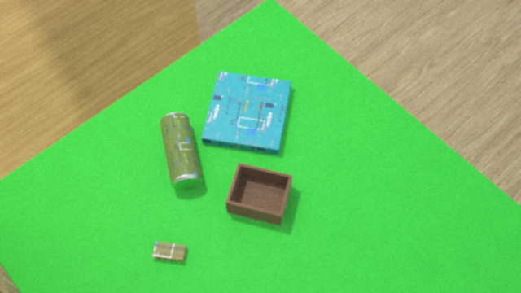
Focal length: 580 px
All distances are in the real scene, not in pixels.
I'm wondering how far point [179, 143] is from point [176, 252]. About 7 inches
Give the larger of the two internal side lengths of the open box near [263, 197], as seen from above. About 3 inches
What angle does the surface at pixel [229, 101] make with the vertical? About 90°
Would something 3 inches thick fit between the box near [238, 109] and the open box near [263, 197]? No
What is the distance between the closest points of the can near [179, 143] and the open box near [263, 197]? About 2 inches
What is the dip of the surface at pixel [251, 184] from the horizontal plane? About 0°
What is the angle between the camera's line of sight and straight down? About 29°
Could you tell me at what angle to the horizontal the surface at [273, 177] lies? About 89°
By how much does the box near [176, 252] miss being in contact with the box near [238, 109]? About 8 inches
